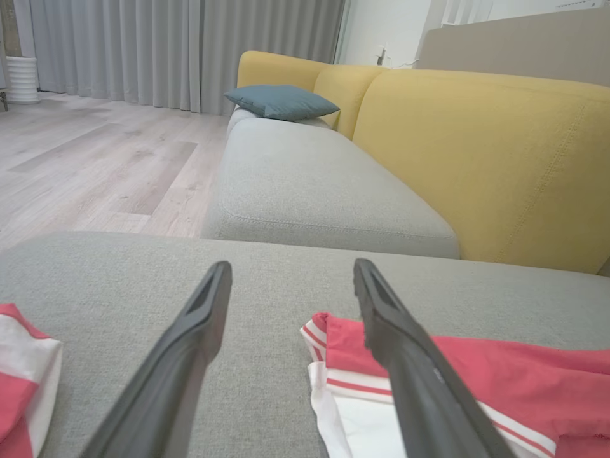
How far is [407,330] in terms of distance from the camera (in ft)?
0.242

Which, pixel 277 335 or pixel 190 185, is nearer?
pixel 277 335

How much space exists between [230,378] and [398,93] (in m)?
1.199

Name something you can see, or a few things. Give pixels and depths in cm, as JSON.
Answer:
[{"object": "blue pillow", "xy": [281, 102], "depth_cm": 160.6}, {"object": "garment", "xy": [551, 381], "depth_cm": 23.5}]

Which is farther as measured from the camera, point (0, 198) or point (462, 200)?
point (0, 198)

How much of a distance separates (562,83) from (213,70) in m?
3.359

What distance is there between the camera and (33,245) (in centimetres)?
36.1

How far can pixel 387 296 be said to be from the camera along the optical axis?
88mm

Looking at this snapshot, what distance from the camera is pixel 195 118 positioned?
10.095ft

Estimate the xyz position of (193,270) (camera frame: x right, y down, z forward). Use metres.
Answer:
(-0.128, 0.048, 0.351)

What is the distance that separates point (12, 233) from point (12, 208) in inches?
7.54

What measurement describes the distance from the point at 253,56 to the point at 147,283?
2769mm

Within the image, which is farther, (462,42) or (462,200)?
(462,42)

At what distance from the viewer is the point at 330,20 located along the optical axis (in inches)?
128.70

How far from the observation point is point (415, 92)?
1068 millimetres

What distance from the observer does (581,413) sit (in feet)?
0.717

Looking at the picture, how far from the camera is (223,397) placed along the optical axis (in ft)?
0.713

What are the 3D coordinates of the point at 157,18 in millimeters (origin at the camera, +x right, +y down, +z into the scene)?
(-1442, -2063, 2990)
